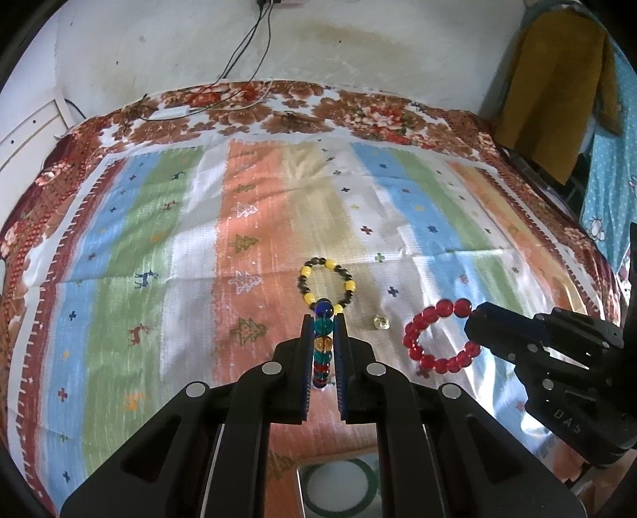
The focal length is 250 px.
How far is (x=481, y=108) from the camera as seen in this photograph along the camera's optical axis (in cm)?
93.0

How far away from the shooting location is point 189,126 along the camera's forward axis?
56.9 centimetres

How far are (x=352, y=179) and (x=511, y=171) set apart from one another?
84.7cm

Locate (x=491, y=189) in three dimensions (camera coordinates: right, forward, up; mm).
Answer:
(571, 657, 251)

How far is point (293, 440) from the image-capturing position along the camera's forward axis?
7.54 inches

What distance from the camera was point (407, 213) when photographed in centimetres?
44.0

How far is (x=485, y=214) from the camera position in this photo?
524mm

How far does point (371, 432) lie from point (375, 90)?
111.9 cm

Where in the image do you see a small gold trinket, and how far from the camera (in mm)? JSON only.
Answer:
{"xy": [381, 322], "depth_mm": 294}

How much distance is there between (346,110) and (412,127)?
258 mm

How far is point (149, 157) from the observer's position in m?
0.454

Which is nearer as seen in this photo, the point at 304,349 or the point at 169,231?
the point at 304,349

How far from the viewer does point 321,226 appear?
0.383 m

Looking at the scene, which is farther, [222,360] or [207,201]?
[207,201]

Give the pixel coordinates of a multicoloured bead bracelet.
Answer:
[323,339]

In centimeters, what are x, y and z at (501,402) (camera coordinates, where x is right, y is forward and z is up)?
(24.6, 22.8, -19.1)

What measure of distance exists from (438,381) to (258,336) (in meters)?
0.219

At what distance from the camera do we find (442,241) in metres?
0.411

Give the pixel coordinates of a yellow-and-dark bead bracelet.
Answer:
(327, 285)

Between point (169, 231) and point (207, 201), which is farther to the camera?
point (207, 201)
